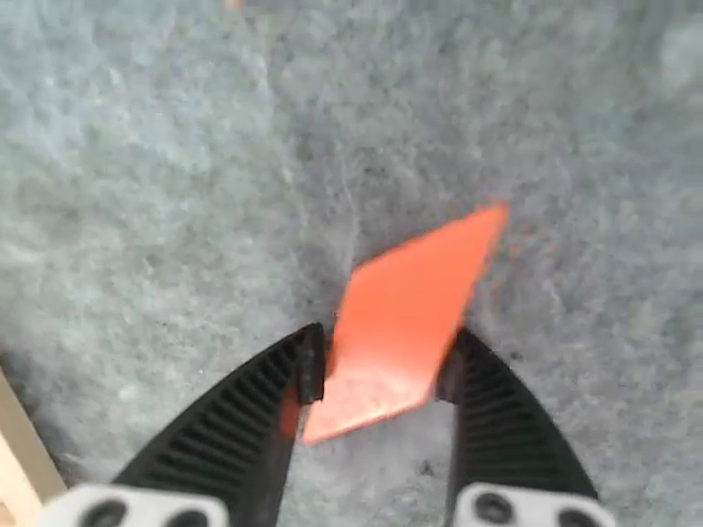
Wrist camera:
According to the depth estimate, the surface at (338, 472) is 0.14 m from the camera.
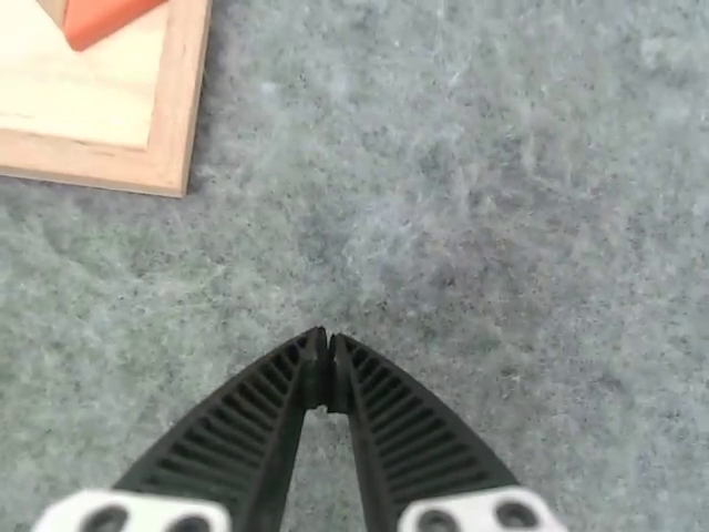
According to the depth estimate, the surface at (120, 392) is 0.14 m from the camera.
